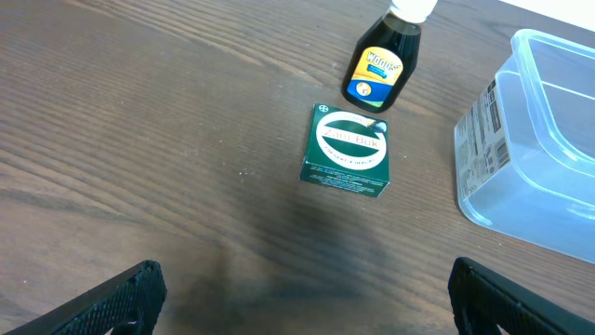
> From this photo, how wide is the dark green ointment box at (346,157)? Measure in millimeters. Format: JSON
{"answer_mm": 62}
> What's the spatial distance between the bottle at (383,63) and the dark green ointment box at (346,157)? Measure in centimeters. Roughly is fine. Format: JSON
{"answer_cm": 9}
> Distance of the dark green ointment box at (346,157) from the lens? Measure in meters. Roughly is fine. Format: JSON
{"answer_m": 0.22}
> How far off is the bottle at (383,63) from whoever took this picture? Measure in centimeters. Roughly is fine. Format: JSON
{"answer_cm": 25}
